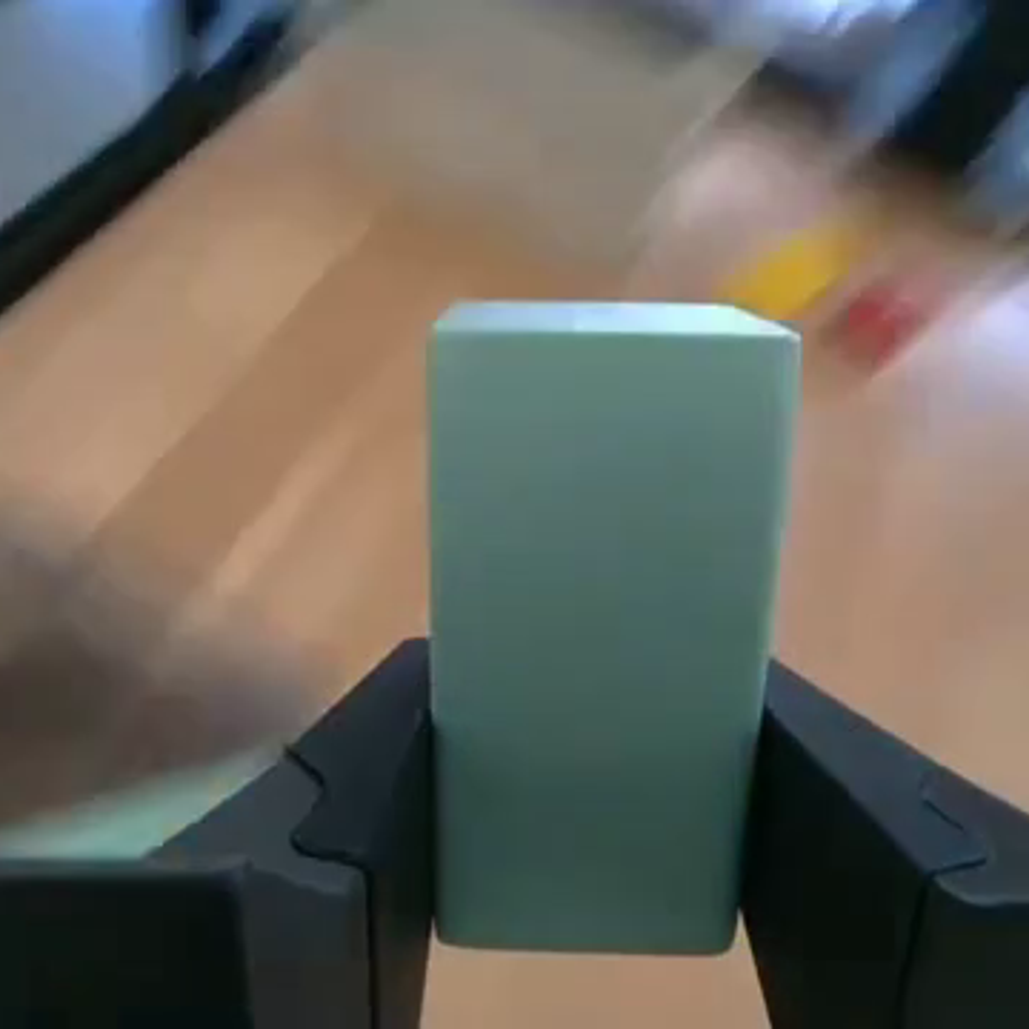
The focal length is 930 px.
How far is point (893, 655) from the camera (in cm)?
37.7
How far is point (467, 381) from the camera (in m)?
0.075
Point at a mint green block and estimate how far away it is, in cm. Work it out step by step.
Pixel: (613, 404)
Edge pixels: (433, 622), (770, 632)
Apparent span = √((770 − 433)² + (632 − 622)²) = 337 px
Real span ≈ 2.9 cm
Depth = focal length × real span ÷ apparent span = 930 × 2.9 ÷ 337 = 8.0 cm
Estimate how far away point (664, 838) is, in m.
0.084
